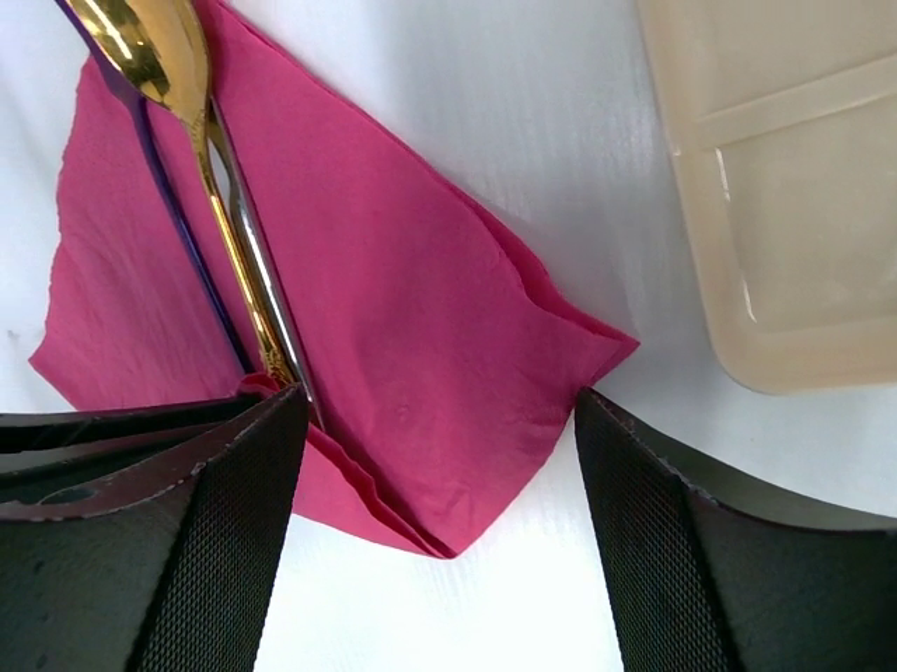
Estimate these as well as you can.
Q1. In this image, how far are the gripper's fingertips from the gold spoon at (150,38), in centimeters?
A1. Around 12.8 centimeters to the gold spoon at (150,38).

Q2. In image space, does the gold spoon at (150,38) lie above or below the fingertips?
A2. The gold spoon at (150,38) appears above the fingertips in the image.

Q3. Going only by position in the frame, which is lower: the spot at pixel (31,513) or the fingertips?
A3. The spot at pixel (31,513) is lower in the frame.

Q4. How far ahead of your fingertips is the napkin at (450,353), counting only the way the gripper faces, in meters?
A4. Roughly 0.018 meters ahead of the tips.

